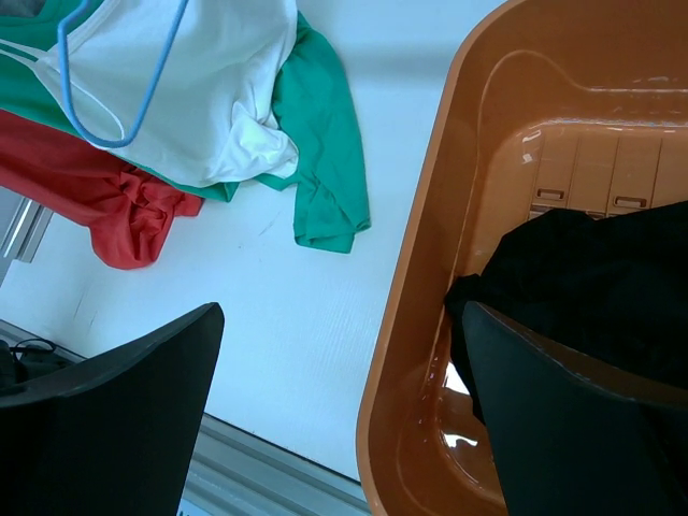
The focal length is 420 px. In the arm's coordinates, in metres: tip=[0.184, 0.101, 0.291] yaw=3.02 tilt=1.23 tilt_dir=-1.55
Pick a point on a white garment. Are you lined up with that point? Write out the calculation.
White garment: pixel (209, 131)
Spot straight below the gripper: (449, 366)
Error right in the image: about -0.242 m
Error up in the image: about 0.265 m
Image right, in the arm's axes = (cos(yaw), sin(yaw)) = (cos(3.02), sin(3.02)) = (-0.993, 0.121)
Image up, in the arm's axes = (-sin(yaw), cos(yaw)) = (-0.121, -0.993)
Move = error right * image right + error up * image up = -0.242 * (-0.993, 0.121) + 0.265 * (-0.121, -0.993) = (0.208, -0.292) m
New position = tip + move = (0.184, 0.101) + (0.208, -0.292) = (0.392, -0.191) m
Length of the move = sqrt(0.208^2 + (-0.292)^2) = 0.359 m
Lined up (within 0.02 m)? 0.359 >= 0.02, so no
